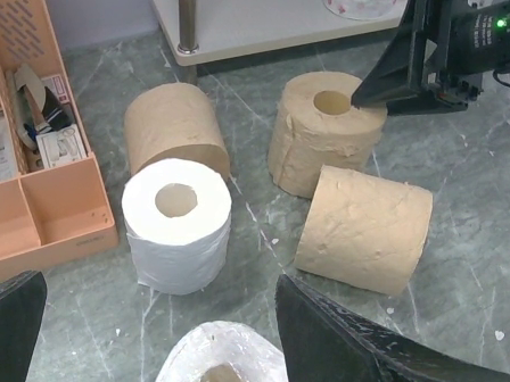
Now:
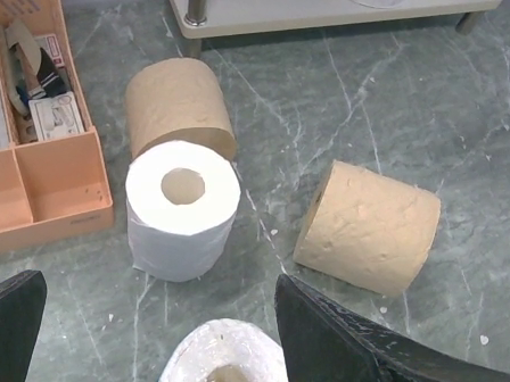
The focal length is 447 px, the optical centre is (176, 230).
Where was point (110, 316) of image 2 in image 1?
[118, 331]
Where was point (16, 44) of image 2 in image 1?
[23, 86]
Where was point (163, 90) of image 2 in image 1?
[156, 114]
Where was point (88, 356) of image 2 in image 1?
[96, 370]
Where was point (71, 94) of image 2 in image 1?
[74, 127]
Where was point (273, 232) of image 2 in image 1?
[274, 241]
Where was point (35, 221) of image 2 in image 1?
[43, 244]
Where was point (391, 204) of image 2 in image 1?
[381, 201]
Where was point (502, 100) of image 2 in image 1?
[503, 96]
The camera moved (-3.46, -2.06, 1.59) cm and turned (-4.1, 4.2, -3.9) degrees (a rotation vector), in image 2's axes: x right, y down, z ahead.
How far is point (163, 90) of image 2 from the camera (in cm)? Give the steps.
Match in image 1: (156, 114)
Lens distortion: small
Corrected for the turn = (156, 114) rotated by (4.1, -4.2, 3.9) degrees = (132, 76)
Disparity in x = 132 - 163 = -31 px
Pixels from centre = 132 - 176 = -44 px
Depth = (focal length × move right - pixels from centre × move ahead) / disparity = (447 × (-3.46) - (-44) × 1.59) / (-31) = (-1546.62 - (-69.96)) / (-31) = -1476.66 / (-31) = 47.6 cm
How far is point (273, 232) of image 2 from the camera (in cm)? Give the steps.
Match in image 1: (274, 241)
Lens distortion: small
Corrected for the turn = (274, 241) rotated by (4.1, -4.2, 3.9) degrees = (240, 215)
Disparity in x = 240 - 273 = -33 px
Pixels from centre = 240 - 176 = 64 px
Depth = (focal length × move right - pixels from centre × move ahead) / disparity = (447 × (-3.46) - 64 × 1.59) / (-33) = (-1546.62 - 101.76) / (-33) = -1648.38 / (-33) = 50.0 cm
